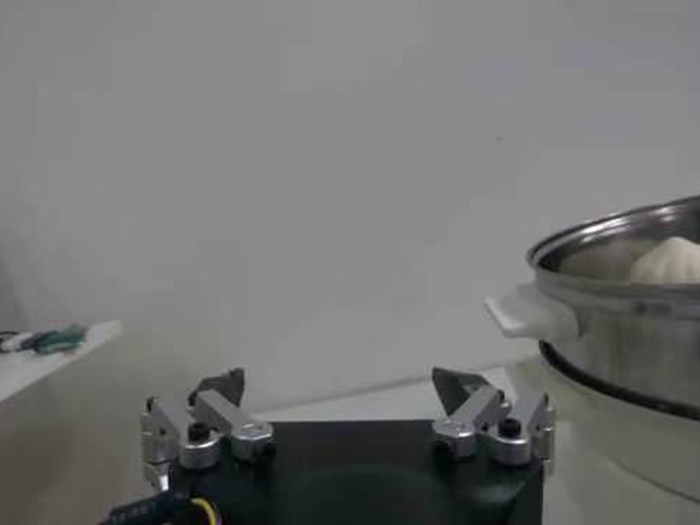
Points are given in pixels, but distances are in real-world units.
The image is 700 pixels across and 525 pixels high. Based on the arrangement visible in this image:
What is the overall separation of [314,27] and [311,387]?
0.52 metres

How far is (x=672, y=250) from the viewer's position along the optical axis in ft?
1.33

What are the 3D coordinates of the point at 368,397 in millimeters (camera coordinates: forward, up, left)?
(706, -202, -27)

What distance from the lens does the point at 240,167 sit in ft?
2.19

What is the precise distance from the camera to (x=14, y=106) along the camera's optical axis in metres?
0.66

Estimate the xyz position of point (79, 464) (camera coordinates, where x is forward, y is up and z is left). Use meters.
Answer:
(0.761, -0.346, 0.464)

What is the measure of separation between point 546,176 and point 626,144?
0.11m

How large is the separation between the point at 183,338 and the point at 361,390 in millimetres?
290

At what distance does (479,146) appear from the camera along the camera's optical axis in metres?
0.66

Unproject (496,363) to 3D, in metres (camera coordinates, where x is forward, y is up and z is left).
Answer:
(0.718, -0.151, -0.219)

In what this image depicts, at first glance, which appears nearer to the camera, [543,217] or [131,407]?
[543,217]

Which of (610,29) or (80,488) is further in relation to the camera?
(80,488)

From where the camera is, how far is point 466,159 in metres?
0.66

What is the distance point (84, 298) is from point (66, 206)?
0.479ft

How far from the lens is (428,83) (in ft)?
2.11

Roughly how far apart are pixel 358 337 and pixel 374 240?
15.0 cm

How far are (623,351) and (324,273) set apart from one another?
1.520ft

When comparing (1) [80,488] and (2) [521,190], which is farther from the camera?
(1) [80,488]

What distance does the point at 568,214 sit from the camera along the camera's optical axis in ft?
2.20

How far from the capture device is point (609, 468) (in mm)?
317

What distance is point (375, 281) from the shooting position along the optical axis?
69.6 cm
